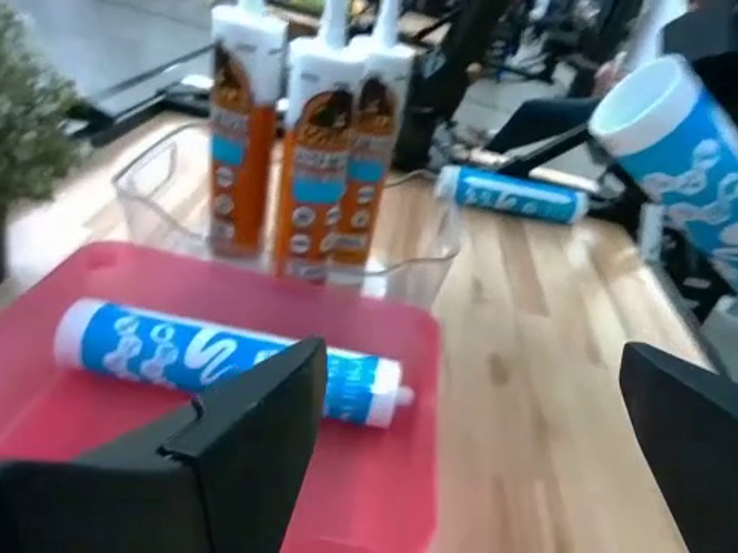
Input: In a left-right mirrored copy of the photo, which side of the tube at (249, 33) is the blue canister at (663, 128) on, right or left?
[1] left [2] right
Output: [1] left
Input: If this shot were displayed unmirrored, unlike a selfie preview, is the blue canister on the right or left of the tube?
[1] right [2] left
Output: [1] right
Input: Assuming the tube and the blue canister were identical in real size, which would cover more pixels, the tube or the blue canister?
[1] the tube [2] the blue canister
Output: [2] the blue canister
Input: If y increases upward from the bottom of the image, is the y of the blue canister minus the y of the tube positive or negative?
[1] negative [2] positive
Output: [1] negative
